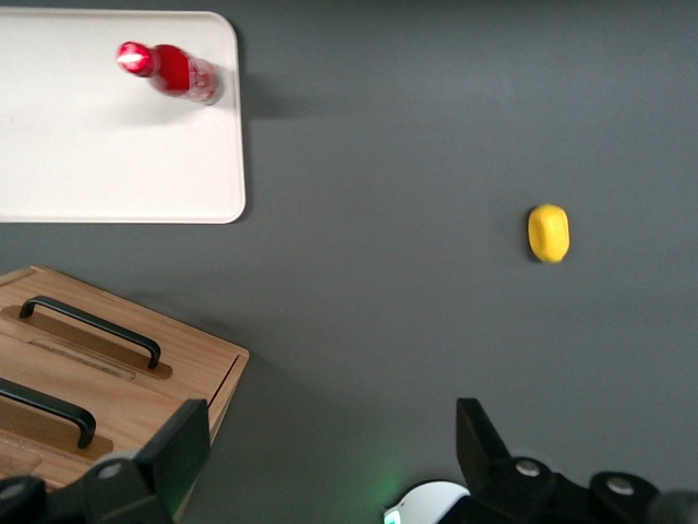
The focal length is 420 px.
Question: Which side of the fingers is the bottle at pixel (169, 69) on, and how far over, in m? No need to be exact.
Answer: left: 0.18

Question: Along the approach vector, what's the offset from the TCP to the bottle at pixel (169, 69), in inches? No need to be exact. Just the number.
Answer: 11

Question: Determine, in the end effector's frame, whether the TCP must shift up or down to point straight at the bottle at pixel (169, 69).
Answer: up

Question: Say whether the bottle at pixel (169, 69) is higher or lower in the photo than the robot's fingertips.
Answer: higher

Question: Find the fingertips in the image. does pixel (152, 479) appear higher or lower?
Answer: lower

